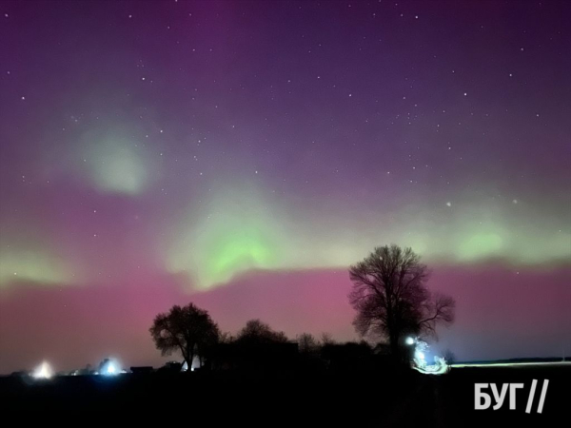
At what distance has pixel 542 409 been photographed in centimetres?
1797

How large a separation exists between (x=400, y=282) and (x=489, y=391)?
3359 cm

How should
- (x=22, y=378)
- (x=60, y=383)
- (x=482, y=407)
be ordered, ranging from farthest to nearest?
(x=22, y=378), (x=60, y=383), (x=482, y=407)

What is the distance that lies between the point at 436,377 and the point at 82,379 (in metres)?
31.9

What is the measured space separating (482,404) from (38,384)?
30.6m

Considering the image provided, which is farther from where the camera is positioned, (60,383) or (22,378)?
(22,378)

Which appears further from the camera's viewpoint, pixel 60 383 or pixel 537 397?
pixel 60 383

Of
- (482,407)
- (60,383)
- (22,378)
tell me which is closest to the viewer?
(482,407)

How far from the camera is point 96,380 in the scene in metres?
42.8

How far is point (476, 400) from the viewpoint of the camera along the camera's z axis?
21.2m

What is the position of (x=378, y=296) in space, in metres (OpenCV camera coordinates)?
(10.19, 9.04, 59.25)

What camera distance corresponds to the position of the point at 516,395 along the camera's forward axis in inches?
887

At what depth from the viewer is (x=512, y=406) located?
743 inches

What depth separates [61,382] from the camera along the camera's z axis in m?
39.8

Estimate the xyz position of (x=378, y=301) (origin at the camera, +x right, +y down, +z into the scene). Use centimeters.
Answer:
(1014, 952, 5900)

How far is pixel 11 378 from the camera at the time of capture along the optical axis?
1821 inches

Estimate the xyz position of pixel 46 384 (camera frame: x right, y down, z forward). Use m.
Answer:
(-16.70, 11.92, 37.66)

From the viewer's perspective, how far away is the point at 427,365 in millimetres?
69500

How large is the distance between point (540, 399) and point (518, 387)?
15.5ft

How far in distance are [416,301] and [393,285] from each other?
2949 millimetres

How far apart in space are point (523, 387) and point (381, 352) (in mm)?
35029

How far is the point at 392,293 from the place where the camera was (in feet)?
194
